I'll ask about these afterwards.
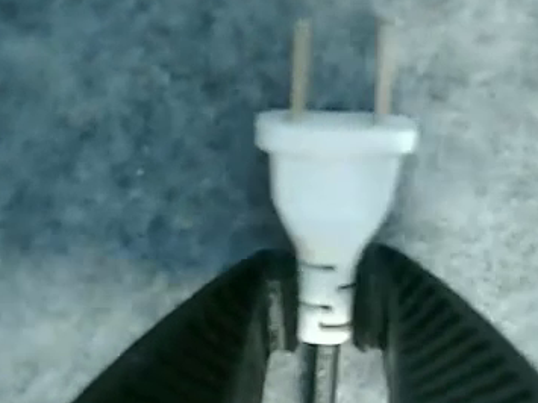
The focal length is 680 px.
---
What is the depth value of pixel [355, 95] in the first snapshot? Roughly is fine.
about 11 centimeters
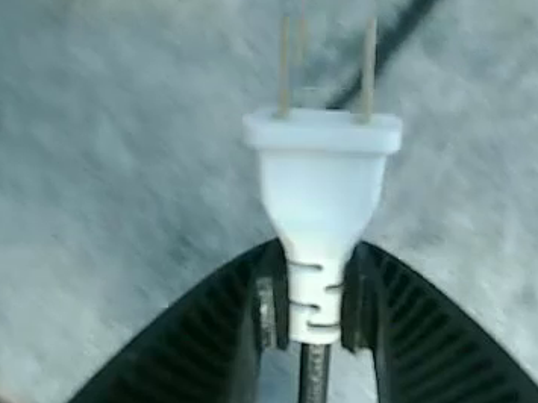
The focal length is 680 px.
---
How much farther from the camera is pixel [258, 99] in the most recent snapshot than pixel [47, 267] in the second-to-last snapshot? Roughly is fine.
8 centimeters
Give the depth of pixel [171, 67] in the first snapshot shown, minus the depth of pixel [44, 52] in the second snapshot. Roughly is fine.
-9 centimeters
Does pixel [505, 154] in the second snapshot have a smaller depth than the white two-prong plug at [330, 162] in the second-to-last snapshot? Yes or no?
no
